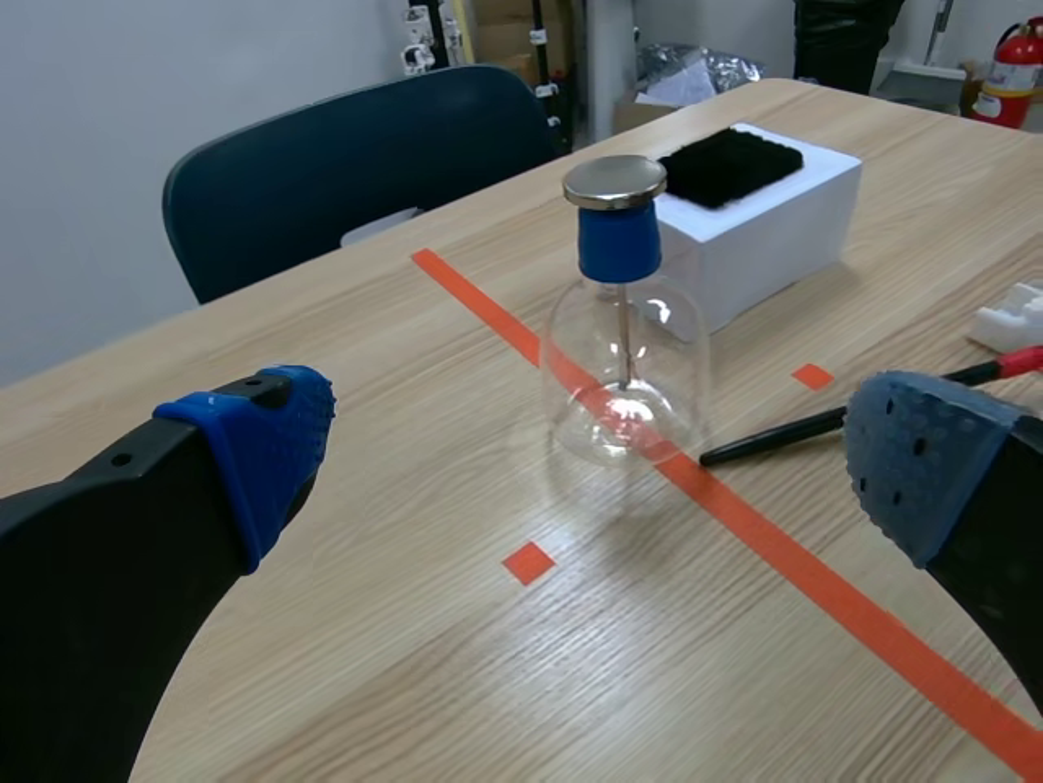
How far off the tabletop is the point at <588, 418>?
0.039 metres.
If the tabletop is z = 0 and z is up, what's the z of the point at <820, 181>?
0.077 metres.
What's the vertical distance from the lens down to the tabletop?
0.279 metres.
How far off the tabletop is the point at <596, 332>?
0.083 metres.
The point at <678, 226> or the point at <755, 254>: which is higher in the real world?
The point at <678, 226>.
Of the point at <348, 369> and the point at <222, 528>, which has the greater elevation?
The point at <222, 528>.
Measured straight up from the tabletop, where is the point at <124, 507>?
0.228 metres.
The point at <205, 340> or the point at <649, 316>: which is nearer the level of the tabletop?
The point at <205, 340>.
